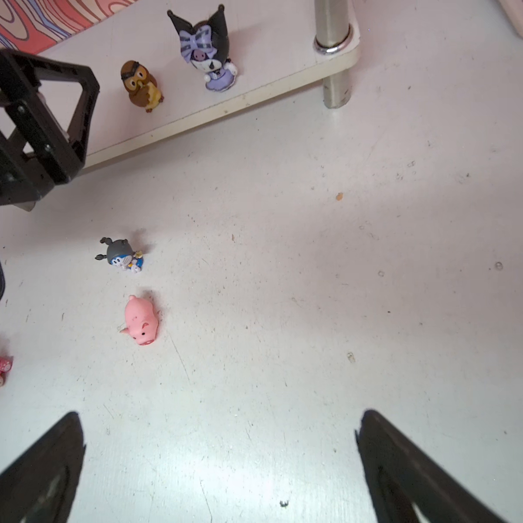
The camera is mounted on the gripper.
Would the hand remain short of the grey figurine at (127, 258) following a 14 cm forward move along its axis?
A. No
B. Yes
B
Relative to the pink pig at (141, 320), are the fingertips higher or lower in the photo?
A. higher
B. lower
B
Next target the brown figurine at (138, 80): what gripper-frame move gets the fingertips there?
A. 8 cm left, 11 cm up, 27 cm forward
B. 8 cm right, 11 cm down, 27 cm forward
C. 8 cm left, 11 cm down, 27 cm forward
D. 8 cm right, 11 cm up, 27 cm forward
A
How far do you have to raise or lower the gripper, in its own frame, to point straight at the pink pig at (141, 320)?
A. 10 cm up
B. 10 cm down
B
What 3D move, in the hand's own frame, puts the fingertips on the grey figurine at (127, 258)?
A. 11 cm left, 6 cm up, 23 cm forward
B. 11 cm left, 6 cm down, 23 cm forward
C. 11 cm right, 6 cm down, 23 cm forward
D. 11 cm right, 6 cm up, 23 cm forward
B
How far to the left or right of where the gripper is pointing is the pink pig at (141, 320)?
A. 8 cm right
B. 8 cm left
B
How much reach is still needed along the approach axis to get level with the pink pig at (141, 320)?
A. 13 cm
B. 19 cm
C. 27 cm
B
